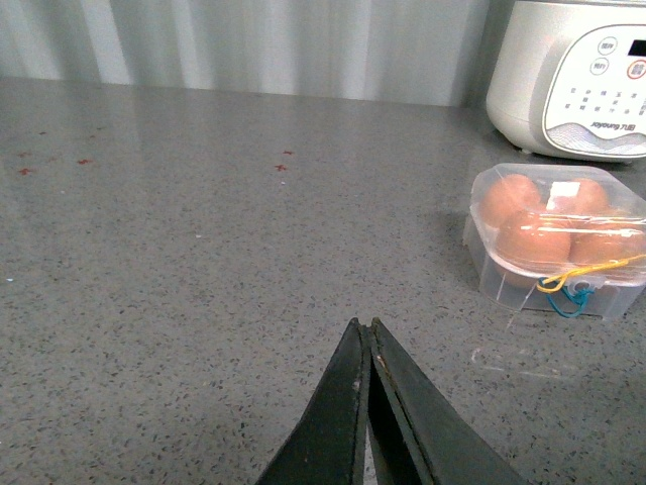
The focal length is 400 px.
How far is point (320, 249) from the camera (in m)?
0.31
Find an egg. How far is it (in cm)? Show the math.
Pixel: (515, 192)
Edges: (480, 213), (533, 183)
Apparent size = sqrt((533 - 480)^2 + (213 - 183)^2) = 61 px
Real size: about 4.4 cm
Distance = focal length * real size / apparent size = 400 * 4.4 / 61 = 28.9 cm
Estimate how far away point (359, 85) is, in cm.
71.9
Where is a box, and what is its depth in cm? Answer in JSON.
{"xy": [541, 221], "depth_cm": 24.2}
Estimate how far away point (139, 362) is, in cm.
20.9
